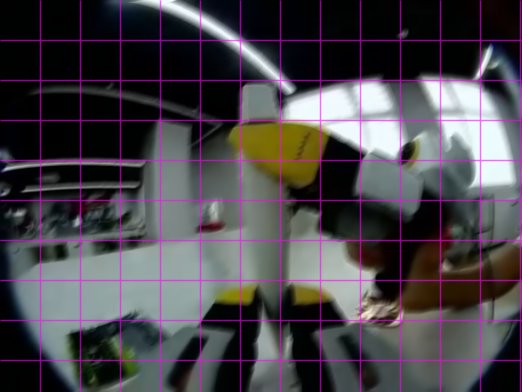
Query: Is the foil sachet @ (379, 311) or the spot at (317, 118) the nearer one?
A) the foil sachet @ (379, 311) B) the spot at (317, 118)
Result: A
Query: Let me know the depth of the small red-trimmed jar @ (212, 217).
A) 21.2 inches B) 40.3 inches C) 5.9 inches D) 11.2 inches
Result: D
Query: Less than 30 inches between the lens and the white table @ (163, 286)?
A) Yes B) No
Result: A
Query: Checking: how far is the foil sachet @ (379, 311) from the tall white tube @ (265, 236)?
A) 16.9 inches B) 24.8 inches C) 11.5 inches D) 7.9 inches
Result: D
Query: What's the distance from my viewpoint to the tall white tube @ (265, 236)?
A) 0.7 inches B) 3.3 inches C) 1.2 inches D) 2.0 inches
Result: B
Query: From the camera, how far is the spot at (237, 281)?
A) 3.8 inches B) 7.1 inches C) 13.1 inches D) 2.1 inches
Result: C
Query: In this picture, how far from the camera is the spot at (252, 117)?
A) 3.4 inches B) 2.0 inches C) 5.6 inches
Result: A
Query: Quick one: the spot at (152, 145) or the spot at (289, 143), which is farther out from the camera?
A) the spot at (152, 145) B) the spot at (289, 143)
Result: A
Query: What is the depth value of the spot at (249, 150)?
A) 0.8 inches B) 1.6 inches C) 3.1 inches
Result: C
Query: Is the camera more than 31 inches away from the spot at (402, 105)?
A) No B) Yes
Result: B
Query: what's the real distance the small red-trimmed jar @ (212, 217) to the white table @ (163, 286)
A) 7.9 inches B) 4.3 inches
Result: A
